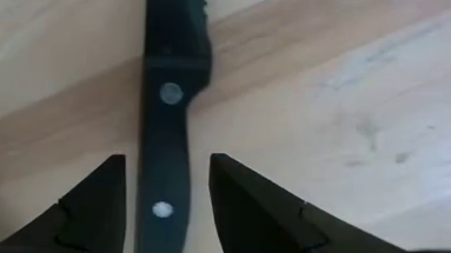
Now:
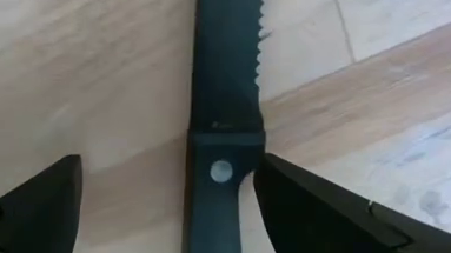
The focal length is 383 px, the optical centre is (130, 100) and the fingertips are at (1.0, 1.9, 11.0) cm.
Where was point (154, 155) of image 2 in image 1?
[106, 79]
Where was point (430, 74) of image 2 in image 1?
out of view
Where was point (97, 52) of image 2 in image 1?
out of view
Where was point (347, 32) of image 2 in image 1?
out of view
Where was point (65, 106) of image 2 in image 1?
[19, 32]
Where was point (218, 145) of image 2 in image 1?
[167, 68]
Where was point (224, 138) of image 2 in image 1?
[173, 61]
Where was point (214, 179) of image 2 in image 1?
[165, 101]
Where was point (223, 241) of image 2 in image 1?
[173, 160]
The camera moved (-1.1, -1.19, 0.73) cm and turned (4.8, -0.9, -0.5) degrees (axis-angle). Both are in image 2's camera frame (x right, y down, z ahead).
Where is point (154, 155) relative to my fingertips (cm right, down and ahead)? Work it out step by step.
In image 1: (106, 79)
Lens distortion: small
Without the rotation = (106, 79) rotated by (-4.8, 0.9, 0.5) degrees = (112, 111)
Shift in y = 111 - 155 = -44 px
Pixels from centre = 111 - 100 = 11 px
Depth = (focal length * move down - pixels from centre * move ahead) / shift = (383 * (-1.19) - 11 * 0.73) / (-44) = (-455.77 - 8.03) / (-44) = -463.8 / (-44) = 10.5 cm
Right of the camera = (x - centre x) * depth / focal length = (154 - 130) * 10.5 / 383 = 0.7 cm
Down from the camera = (y - centre y) * depth / focal length = (155 - 100) * 10.5 / 383 = 1.5 cm
From the fingertips = (right, down, depth) - fingertips = (0.7, 1.5, 10.5) - (1.0, 1.9, 11.0) = (-0.3, -0.4, -0.5) cm
Between the fingers? yes
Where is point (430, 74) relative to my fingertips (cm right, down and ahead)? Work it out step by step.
In image 1: out of view, so can't triangulate
Depth by eye: about 9.7 cm
Right of the camera = (x - centre x) * depth / focal length = (430 - 130) * 9.7 / 383 = 7.6 cm
Down from the camera = (y - centre y) * depth / focal length = (74 - 100) * 9.7 / 383 = -0.7 cm
From the fingertips = (right, down, depth) - fingertips = (7.6, -0.7, 9.7) - (1.0, 1.9, 11.0) = (6.6, -2.6, -1.3) cm
Between the fingers? no
